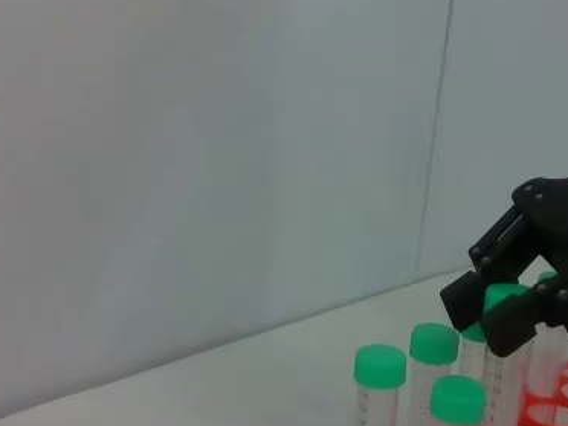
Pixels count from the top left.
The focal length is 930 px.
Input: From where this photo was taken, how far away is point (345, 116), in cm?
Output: approx. 65.6 cm
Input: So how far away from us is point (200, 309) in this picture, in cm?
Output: approx. 61.3 cm
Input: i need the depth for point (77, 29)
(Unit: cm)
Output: approx. 50.6 cm
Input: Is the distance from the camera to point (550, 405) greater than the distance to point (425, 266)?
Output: no
